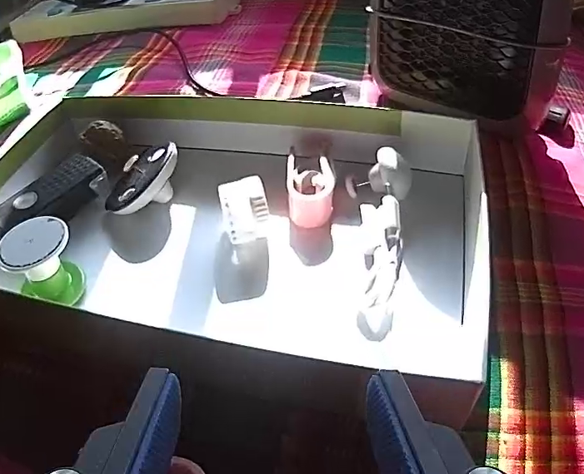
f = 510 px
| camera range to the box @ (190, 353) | 16.4 centimeters. |
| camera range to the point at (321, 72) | 35.8 centimeters. |
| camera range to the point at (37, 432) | 16.9 centimeters. |
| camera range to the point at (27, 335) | 19.5 centimeters. |
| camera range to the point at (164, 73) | 37.4 centimeters. |
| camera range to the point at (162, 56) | 40.2 centimeters. |
